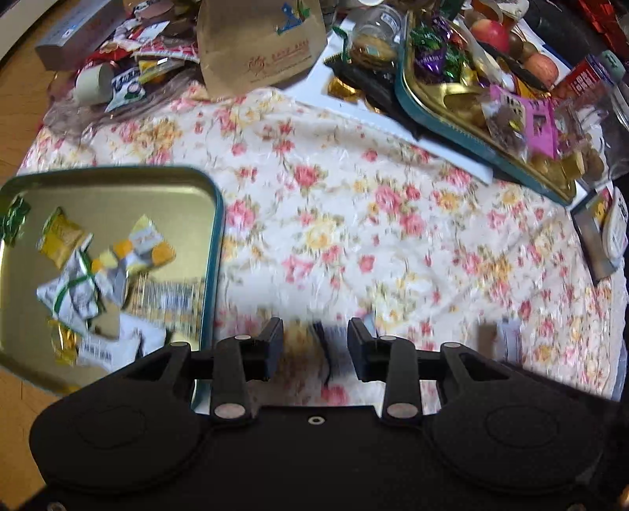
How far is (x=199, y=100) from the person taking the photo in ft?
0.83

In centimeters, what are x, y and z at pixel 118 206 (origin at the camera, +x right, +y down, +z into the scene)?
(-18.4, -4.6, 22.2)

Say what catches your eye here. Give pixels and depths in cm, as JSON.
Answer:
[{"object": "teal-rimmed gold tin lid", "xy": [214, 235], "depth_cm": 20.3}, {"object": "brown paper bag", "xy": [259, 43], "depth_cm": 21.8}, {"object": "jar", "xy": [377, 31], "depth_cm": 26.1}, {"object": "blurred grey-and-black snack packet", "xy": [332, 346], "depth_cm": 22.8}]

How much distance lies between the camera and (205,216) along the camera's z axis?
0.766 ft

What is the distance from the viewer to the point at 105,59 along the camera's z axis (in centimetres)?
20.6

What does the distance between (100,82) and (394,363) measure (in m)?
0.35

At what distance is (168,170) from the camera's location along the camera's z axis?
0.708 feet

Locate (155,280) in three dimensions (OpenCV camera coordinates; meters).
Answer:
(-0.134, 0.019, 0.215)

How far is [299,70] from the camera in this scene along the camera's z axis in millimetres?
262

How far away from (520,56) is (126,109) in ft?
1.97

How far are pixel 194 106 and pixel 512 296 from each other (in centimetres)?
37.2

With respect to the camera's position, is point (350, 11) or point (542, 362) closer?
point (542, 362)

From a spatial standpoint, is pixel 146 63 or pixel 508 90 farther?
pixel 508 90

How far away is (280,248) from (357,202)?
80 millimetres

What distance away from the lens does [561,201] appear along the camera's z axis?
0.885ft

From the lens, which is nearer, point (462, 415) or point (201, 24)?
point (462, 415)

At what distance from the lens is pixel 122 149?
0.23 m

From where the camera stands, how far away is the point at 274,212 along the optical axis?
24.5cm
